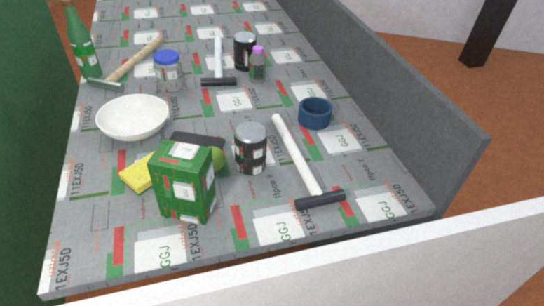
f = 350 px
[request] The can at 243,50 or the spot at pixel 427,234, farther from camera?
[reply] The can at 243,50.
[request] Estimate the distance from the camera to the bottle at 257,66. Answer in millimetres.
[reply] 1066 millimeters.
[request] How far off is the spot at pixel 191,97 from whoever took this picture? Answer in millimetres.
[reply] 1040 millimeters.
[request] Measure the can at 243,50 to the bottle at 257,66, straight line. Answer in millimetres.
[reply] 83 millimeters.
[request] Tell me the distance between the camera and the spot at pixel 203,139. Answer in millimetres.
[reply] 890 millimeters.
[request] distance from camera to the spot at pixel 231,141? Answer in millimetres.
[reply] 902 millimeters.
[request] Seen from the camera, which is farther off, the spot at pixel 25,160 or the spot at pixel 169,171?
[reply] The spot at pixel 25,160.
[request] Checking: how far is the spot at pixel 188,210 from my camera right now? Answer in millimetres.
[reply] 685 millimeters.
